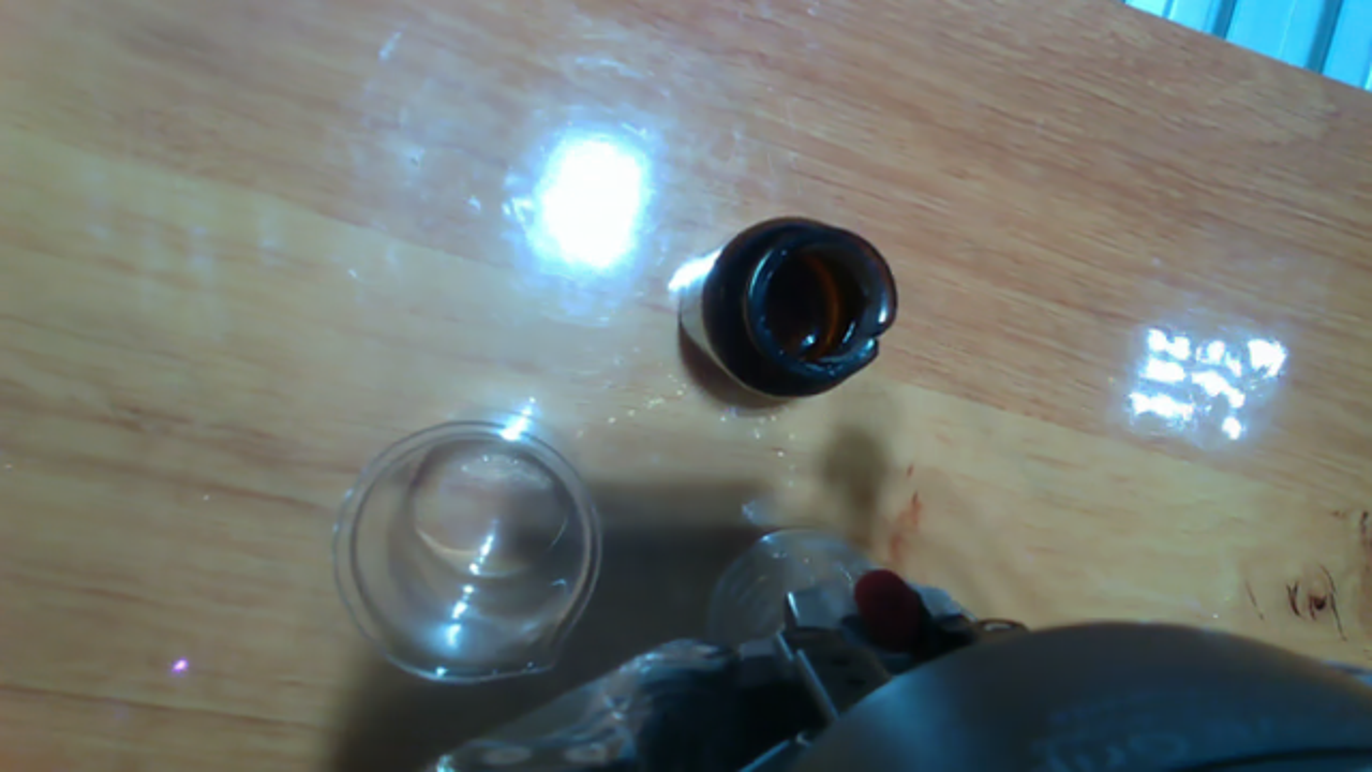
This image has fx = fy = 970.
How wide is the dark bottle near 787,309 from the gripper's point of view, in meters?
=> roughly 0.055 m
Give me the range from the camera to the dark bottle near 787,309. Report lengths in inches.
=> roughly 10.8 in
